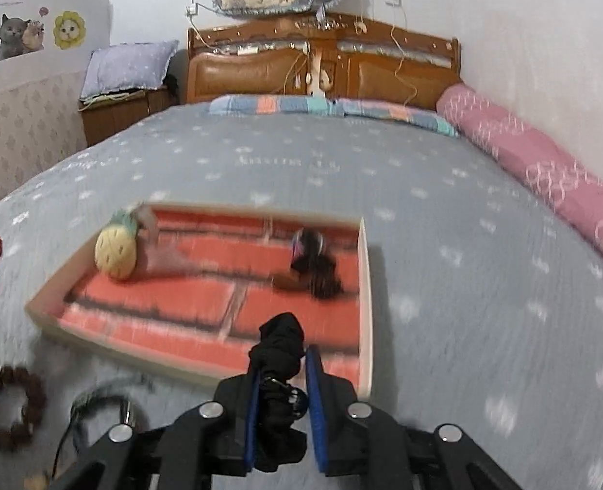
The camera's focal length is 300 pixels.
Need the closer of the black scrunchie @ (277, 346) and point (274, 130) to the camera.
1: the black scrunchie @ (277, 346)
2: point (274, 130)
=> 1
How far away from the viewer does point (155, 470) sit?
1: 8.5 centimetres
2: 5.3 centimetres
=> 2
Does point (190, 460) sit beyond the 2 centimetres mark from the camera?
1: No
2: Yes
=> 2
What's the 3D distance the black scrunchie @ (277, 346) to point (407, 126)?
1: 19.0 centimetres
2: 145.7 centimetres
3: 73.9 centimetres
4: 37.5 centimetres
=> 2
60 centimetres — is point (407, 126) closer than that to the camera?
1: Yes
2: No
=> 2
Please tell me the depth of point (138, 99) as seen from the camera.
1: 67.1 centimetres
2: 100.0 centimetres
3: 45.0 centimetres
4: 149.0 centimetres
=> 4
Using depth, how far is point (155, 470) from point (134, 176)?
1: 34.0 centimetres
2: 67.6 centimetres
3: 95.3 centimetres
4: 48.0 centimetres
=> 2
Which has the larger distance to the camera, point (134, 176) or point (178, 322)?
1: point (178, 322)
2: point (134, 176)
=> 2
